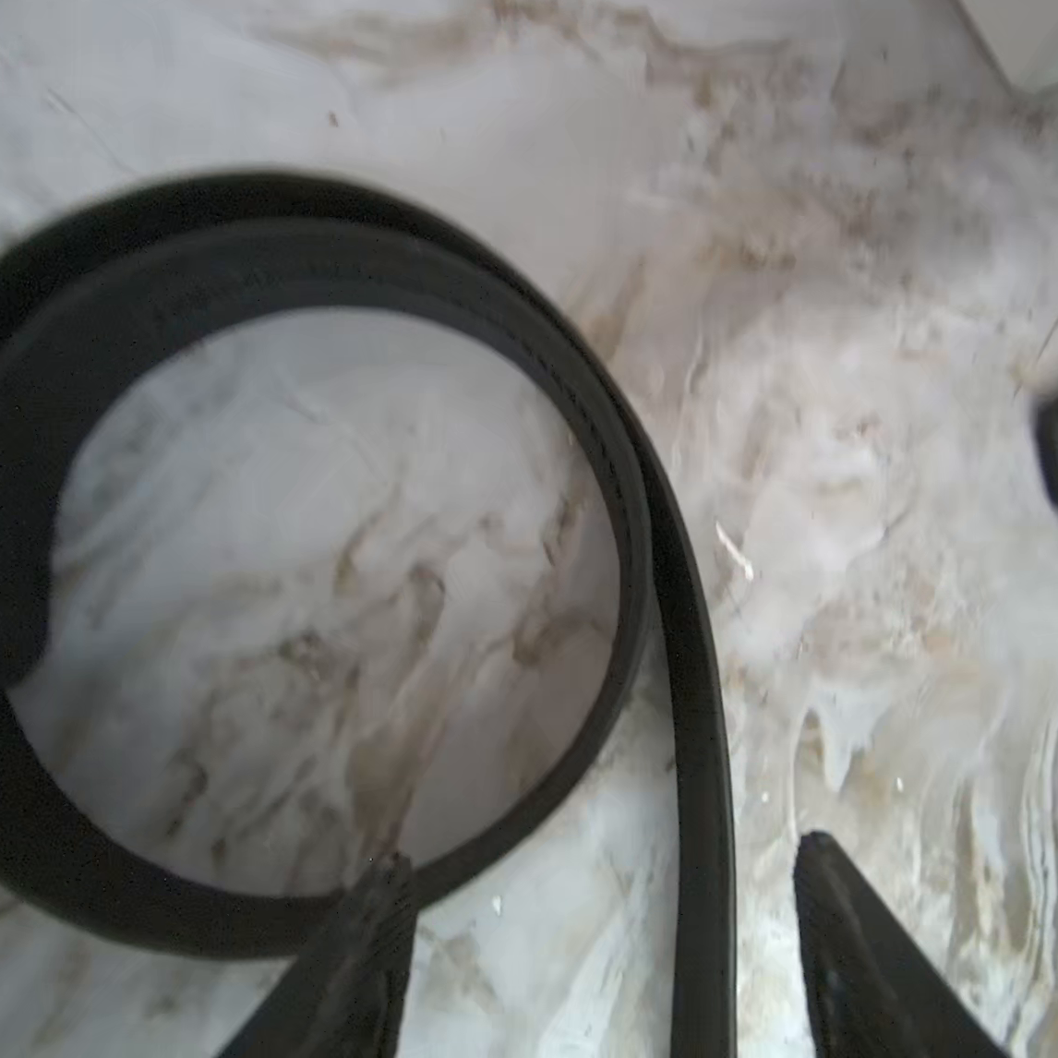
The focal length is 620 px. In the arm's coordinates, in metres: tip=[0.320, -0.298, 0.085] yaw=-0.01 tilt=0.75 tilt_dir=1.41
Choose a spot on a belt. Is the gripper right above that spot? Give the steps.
Belt: pixel (185, 259)
Going straight down, the gripper lands at: (551, 816)
Offset right in the image ≈ -0.095 m
Offset up in the image ≈ 0.126 m
Image right, in the arm's axes = (cos(yaw), sin(yaw)) = (cos(-0.01), sin(-0.01)) = (1.000, -0.010)
Image up, in the arm's axes = (-sin(yaw), cos(yaw)) = (0.010, 1.000)
Move = offset right × image right + offset up × image up = -0.095 × (1.000, -0.010) + 0.126 × (0.010, 1.000) = (-0.094, 0.127) m
New position = tip + move = (0.320, -0.298) + (-0.094, 0.127) = (0.226, -0.171) m
Length of the move = √((-0.094)² + 0.127²) = 0.158 m
Lined up (within 0.02 m)? 0.158 ≥ 0.02, so no
